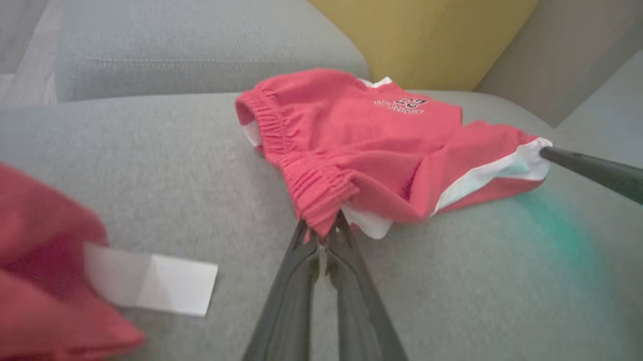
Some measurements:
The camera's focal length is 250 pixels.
The yellow cushion near (427,40) has a depth from the camera of 49.1cm.
A gripper closing on the white label near (150,283) needs an opening of about 2.5cm.
From where the picture was taken, the white label near (150,283) is about 11.7cm away.
